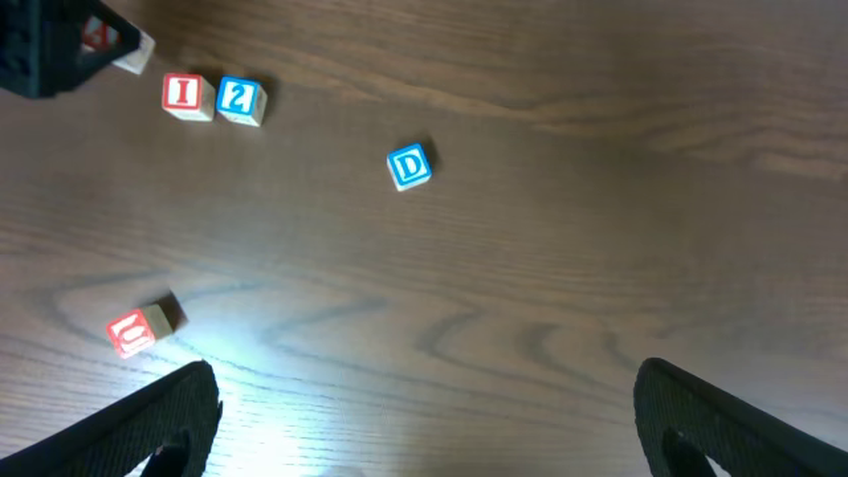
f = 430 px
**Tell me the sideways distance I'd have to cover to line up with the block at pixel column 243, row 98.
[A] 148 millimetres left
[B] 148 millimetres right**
A

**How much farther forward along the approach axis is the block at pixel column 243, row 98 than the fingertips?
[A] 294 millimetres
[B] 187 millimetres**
A

